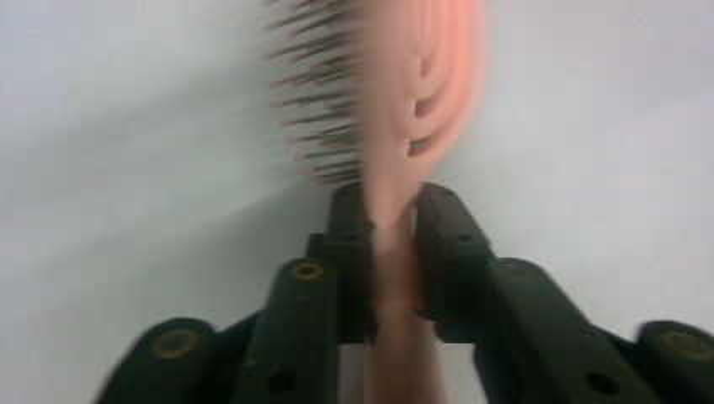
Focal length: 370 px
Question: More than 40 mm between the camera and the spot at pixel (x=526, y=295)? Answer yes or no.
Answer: Yes.

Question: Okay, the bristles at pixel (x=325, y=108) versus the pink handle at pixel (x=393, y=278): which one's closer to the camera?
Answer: The pink handle.

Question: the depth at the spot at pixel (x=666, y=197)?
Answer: 127 mm.

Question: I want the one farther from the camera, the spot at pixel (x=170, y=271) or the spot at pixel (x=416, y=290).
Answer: The spot at pixel (x=170, y=271).

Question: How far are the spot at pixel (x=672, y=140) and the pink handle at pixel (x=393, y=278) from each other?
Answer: 120 mm.

